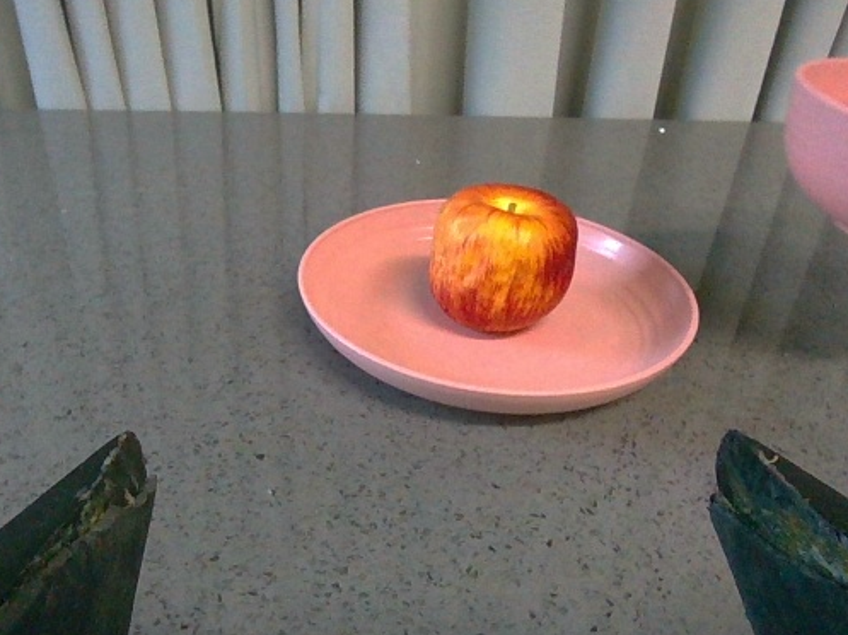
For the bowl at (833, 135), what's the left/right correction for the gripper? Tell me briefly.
Probably 6.9 inches right.

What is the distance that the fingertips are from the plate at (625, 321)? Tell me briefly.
roughly 10.7 inches

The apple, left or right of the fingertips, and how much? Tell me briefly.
2.2 inches right, approximately.

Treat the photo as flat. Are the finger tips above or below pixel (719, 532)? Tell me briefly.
The finger tips appear above pixel (719, 532) in the photo.

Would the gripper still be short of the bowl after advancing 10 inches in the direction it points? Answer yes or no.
no

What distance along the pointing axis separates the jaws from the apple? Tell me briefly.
7.5 inches forward.

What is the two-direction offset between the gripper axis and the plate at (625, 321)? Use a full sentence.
It's 5.0 inches right and 4.4 inches down in the gripper's frame.

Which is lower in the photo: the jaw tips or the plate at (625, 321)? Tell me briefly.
The jaw tips are lower in the photo.

